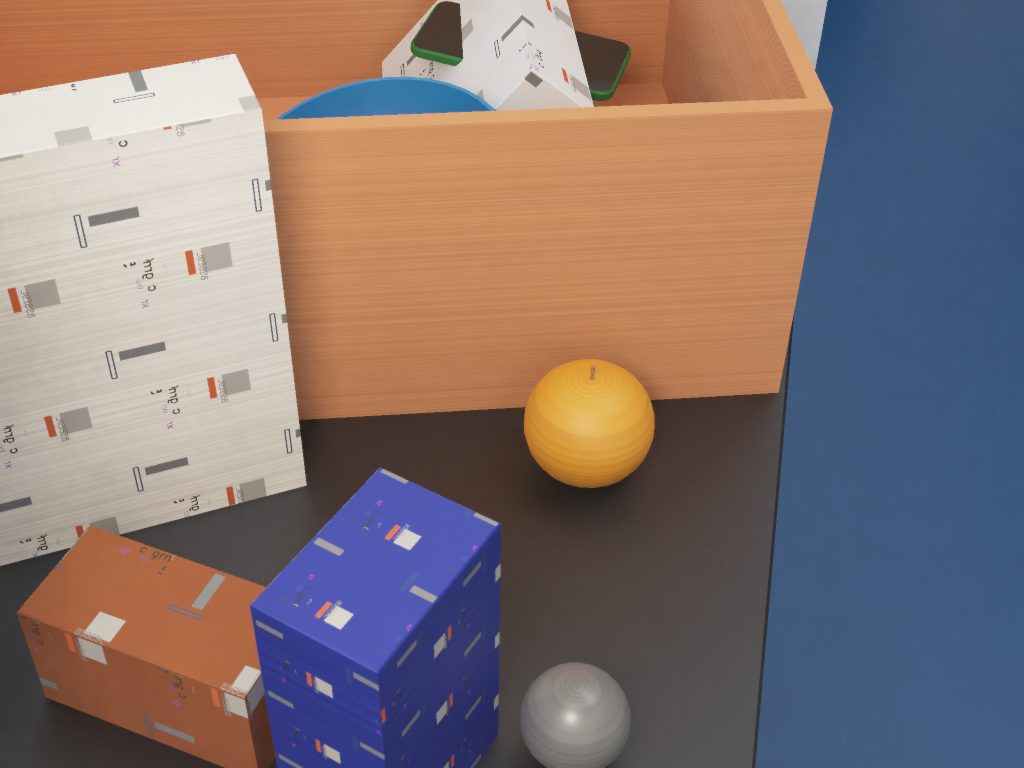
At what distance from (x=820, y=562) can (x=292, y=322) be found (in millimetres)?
995

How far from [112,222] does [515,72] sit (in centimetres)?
35.5

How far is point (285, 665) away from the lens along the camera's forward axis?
0.635m

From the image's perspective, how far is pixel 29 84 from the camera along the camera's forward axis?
3.911ft

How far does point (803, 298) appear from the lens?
2072 millimetres

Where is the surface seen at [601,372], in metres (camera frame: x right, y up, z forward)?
(0.054, 0.007, 0.873)

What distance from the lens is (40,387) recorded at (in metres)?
0.777

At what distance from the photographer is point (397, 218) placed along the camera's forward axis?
84.2 cm

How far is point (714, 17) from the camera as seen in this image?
41.04 inches

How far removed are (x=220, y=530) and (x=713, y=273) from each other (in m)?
0.338

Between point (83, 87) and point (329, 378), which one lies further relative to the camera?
point (329, 378)

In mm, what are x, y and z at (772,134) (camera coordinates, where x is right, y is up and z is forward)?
(148, 142, 828)

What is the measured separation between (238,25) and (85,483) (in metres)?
0.488

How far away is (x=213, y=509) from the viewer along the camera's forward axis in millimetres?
884

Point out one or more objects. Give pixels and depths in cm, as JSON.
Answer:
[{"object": "box", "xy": [153, 648], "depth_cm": 71.8}]

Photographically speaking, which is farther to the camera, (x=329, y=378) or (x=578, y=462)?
(x=329, y=378)

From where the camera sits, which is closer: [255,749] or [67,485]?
[255,749]

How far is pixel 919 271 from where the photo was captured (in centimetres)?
212.1
